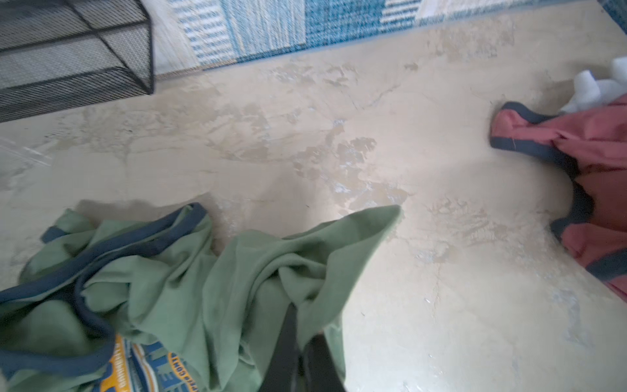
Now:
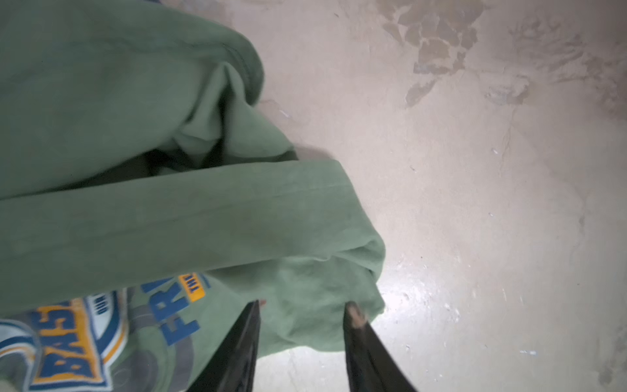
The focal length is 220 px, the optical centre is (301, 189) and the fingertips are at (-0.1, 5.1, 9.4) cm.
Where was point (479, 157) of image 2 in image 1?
[415, 305]
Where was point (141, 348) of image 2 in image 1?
out of view
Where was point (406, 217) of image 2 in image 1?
[360, 355]
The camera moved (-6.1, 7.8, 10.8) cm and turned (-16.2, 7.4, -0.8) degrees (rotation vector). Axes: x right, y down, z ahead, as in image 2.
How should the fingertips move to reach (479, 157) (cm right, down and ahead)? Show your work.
Same point in image 1: (415, 305)
Lens distortion: small
With the camera's turn undone = (415, 305) rotated by (16.2, -7.4, 0.8) degrees = (371, 231)
Parallax in x = 371 - 479 = -108 px
Pixels from centre = 371 - 301 = 70 px
Depth = (focal length * move right - pixels from centre * move ahead) / parallax = (220 * (-6.1) - 70 * 10.8) / (-108) = (-1342 - 756) / (-108) = -2098 / (-108) = 19.4 cm
Right of the camera: about 15.8 cm
Down from the camera: about -2.6 cm
From the fingertips = (right, down, depth) - fingertips = (15.8, -2.6, 19.4) - (-0.1, 5.1, 9.4) = (15.9, -7.7, 10.0) cm
Is that point where the fingertips would close? no
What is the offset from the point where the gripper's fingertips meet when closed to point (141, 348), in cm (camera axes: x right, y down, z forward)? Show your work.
Same point in image 1: out of view, so can't triangulate
Estimated depth: about 16.2 cm
Right of the camera: about -11.7 cm
Down from the camera: about 11.0 cm
From the fingertips = (right, down, depth) - fingertips = (-11.7, 11.0, 16.2) - (-0.1, 5.1, 9.4) = (-11.6, 5.9, 6.8) cm
Is that point where the fingertips would close? no
